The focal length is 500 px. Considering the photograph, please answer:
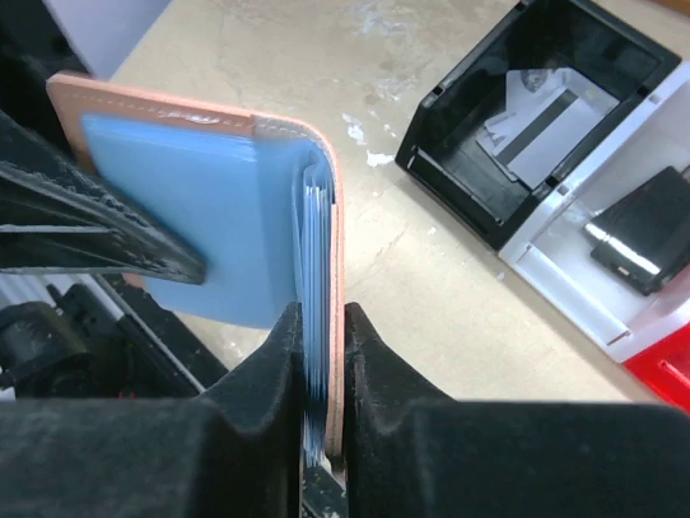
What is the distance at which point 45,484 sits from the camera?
31 mm

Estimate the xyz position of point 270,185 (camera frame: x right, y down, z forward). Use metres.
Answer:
(-0.022, -0.022, 0.148)

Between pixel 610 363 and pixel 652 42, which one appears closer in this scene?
pixel 652 42

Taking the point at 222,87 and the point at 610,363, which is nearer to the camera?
the point at 610,363

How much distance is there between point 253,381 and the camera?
0.288ft

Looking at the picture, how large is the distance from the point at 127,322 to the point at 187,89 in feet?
0.857

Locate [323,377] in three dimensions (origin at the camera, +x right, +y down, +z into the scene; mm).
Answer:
(-5, 25, 107)

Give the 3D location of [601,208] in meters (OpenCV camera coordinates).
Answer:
(0.212, -0.042, 0.418)

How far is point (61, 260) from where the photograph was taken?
0.175 m

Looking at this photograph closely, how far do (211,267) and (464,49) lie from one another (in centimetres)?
39.3

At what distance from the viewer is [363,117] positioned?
490 mm

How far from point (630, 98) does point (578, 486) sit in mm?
399

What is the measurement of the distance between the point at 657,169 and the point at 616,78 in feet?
0.274

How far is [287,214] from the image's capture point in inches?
6.11

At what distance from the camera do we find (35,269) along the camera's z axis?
0.175 metres

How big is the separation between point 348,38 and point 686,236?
1.162 ft

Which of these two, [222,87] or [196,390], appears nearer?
[196,390]

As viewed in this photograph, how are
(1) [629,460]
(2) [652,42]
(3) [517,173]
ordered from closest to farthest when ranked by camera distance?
(1) [629,460], (2) [652,42], (3) [517,173]

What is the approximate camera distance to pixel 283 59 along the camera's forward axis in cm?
52.2

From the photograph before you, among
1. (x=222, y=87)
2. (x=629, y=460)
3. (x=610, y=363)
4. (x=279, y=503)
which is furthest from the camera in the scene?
(x=222, y=87)

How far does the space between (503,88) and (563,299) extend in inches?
7.79

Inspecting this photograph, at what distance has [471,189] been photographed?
449 millimetres

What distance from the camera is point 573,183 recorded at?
35.8 centimetres
